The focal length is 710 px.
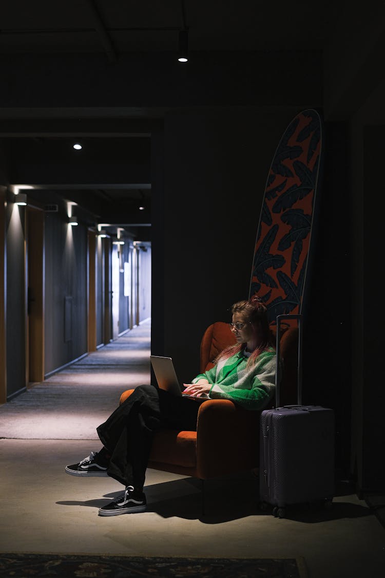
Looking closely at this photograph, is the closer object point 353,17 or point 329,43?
point 353,17

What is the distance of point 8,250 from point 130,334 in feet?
40.4

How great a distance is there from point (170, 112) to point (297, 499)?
2909 mm

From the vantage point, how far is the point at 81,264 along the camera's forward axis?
13.1 meters

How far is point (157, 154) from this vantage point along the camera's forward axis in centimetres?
578

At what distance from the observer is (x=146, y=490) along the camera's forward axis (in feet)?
14.7

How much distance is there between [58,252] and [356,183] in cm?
702

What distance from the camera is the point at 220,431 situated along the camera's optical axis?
392 centimetres

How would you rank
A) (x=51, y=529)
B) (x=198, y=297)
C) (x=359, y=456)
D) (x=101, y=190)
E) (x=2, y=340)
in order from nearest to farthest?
(x=51, y=529)
(x=359, y=456)
(x=198, y=297)
(x=2, y=340)
(x=101, y=190)

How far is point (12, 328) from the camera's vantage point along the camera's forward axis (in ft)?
27.1

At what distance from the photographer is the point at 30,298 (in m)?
9.55

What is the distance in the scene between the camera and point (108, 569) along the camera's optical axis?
310 centimetres

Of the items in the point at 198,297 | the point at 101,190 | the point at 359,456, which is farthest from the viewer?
the point at 101,190

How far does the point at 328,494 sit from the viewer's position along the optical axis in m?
4.05

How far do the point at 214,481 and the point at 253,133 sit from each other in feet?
8.18

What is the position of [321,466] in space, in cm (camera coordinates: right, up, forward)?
(73, -100, 401)

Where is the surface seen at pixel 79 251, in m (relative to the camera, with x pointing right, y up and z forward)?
(-2.04, 0.68, 12.87)

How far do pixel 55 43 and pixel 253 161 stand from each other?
165cm

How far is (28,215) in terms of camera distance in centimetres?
959

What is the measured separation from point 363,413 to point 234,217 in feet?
5.69

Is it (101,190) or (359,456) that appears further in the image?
(101,190)

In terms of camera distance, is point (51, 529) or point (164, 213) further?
point (164, 213)

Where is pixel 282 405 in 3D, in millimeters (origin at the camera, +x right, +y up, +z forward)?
(524, -682, 4152)
